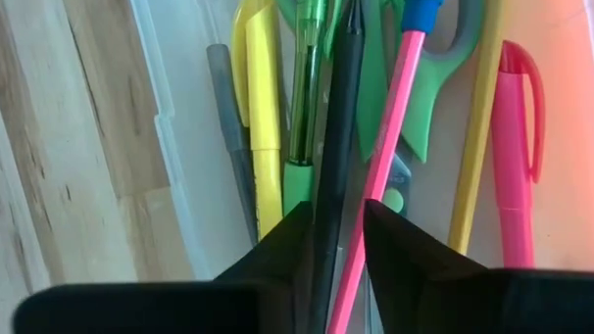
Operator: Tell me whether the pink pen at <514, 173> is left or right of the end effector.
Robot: Right
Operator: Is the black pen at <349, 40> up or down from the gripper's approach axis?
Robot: Up
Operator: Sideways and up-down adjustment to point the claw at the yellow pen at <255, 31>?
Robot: Left: 0.029 m / up: 0.058 m
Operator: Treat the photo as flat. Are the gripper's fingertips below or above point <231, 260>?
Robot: Above
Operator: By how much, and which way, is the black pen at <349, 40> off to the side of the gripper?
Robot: Right: 0.004 m
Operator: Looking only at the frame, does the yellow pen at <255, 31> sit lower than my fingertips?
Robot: No
